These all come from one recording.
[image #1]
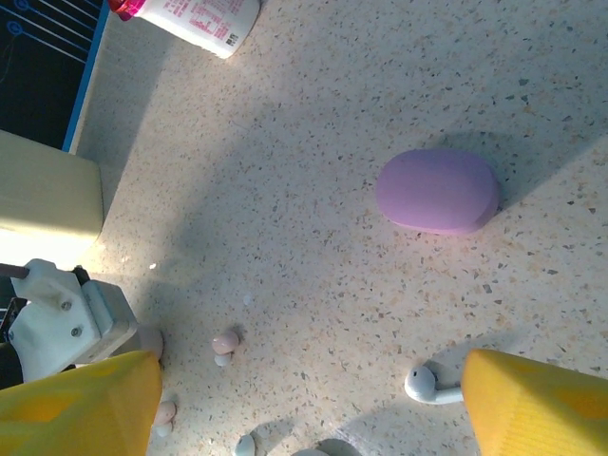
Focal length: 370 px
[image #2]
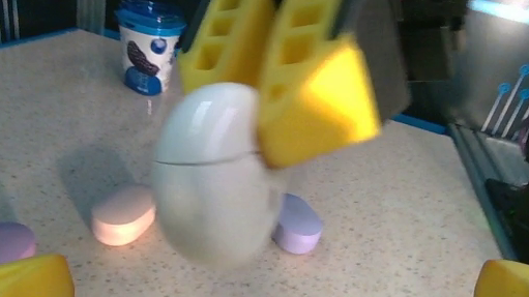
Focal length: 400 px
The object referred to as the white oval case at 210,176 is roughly 4.4 cm long.
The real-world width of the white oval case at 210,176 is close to 2.9 cm.
